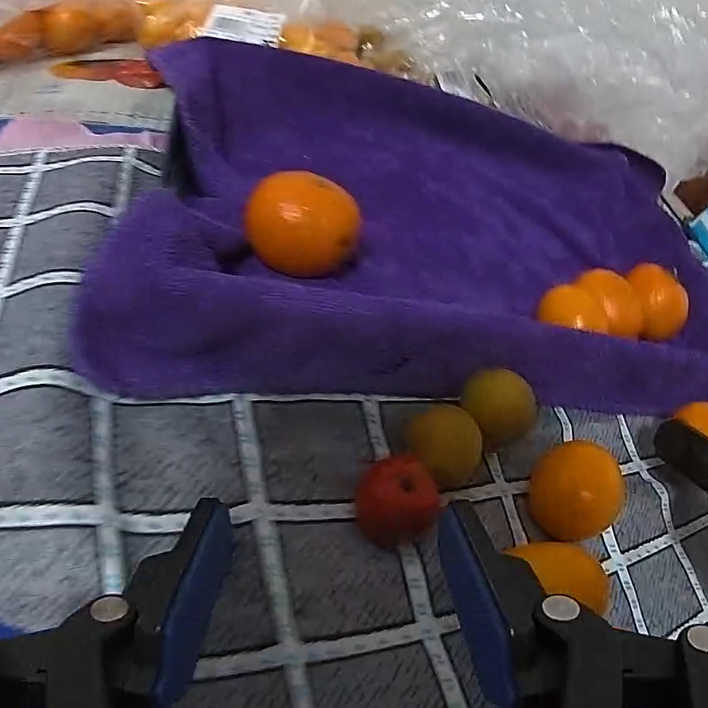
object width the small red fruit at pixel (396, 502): 2.3 cm.
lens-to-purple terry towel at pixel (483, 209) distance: 26.5 cm.
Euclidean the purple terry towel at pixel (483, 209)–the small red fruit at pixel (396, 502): 19.9 cm.
